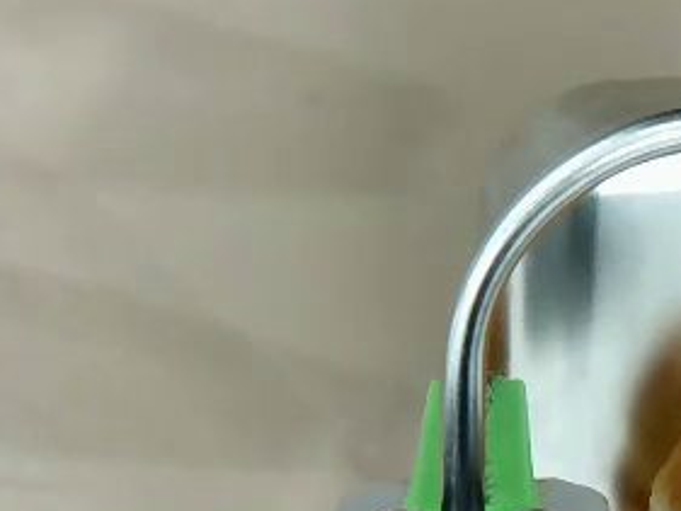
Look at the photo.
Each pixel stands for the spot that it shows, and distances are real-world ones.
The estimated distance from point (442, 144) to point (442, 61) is 2.1 centimeters.
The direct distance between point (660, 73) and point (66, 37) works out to 15.0 centimeters.
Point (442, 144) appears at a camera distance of 21.6 centimeters.
